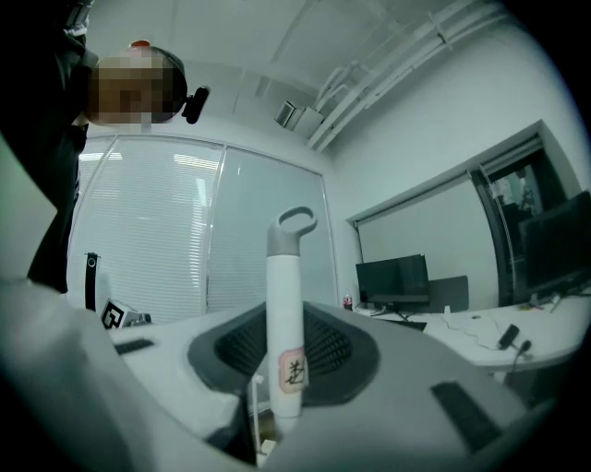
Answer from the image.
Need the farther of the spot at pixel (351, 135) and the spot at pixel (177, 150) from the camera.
The spot at pixel (351, 135).

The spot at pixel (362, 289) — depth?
1.158 m.

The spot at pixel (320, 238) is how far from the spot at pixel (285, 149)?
1.102 m.

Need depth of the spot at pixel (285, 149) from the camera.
1.477 m.

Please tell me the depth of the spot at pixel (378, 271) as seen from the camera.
1.030 m.

